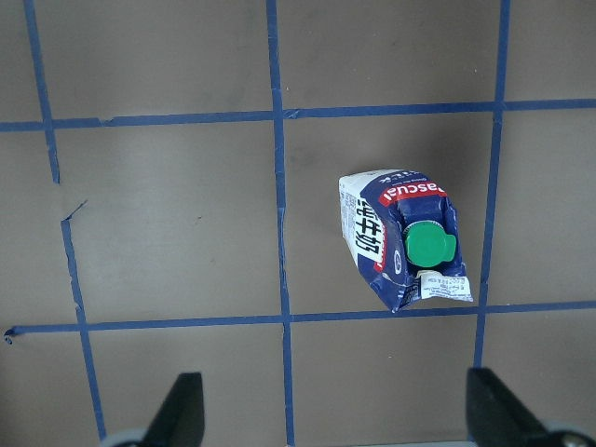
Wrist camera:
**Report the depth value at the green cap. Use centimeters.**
It's 30.2cm away.

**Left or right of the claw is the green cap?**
My answer: right.

